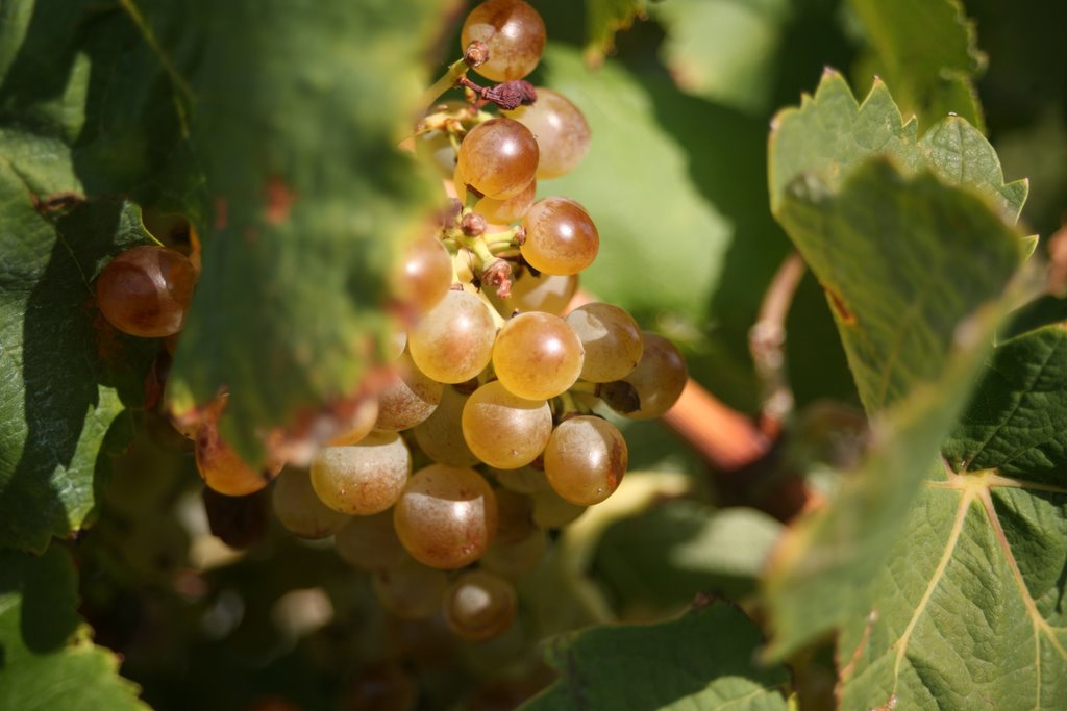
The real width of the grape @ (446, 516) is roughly 0.6 inches.
